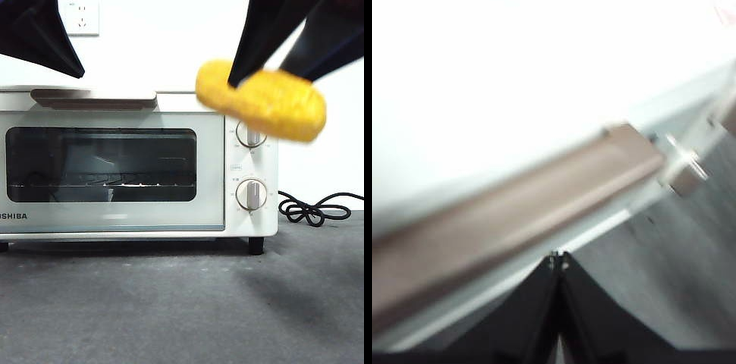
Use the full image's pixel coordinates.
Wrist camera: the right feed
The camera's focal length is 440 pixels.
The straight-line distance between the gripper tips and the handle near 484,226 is 42mm.
